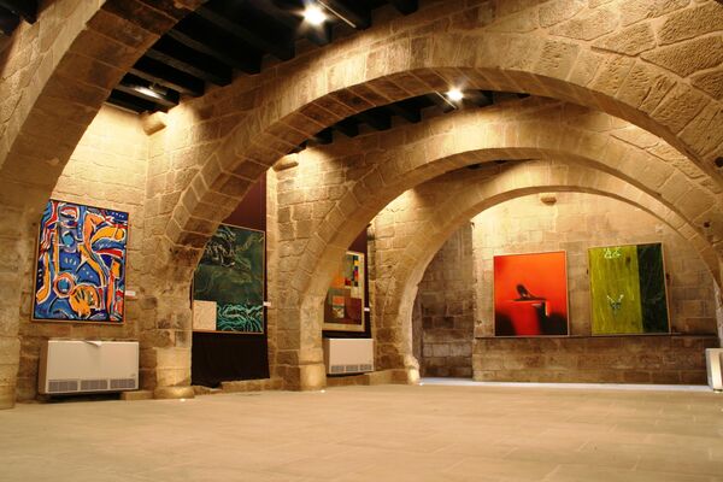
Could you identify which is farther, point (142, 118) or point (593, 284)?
point (593, 284)

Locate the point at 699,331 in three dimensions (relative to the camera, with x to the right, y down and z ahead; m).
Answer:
(5.17, 1.39, 9.27)

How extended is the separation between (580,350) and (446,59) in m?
6.95

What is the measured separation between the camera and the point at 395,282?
30.9ft

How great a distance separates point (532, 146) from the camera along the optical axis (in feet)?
22.0

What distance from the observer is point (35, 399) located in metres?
5.80

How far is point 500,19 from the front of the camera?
4320mm

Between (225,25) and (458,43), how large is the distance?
6.57 ft

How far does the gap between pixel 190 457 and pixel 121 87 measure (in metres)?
4.54

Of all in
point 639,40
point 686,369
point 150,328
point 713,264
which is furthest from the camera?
point 686,369

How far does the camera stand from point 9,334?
4965 millimetres

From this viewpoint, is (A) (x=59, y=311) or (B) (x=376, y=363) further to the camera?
(B) (x=376, y=363)

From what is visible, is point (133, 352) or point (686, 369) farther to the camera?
point (686, 369)

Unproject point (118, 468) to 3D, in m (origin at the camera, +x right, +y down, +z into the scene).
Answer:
(-1.02, 0.96, 2.56)

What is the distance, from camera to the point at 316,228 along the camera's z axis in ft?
26.1

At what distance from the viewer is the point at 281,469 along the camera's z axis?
254cm

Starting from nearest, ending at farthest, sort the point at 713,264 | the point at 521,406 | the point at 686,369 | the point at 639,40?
the point at 639,40 → the point at 521,406 → the point at 713,264 → the point at 686,369

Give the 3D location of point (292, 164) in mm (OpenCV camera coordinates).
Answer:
(-957, -1057, 8375)

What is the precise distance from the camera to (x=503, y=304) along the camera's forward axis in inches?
422

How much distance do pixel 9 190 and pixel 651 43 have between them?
487 centimetres

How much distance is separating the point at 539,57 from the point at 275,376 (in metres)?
5.33

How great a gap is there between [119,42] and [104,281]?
125 inches

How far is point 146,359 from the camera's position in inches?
256
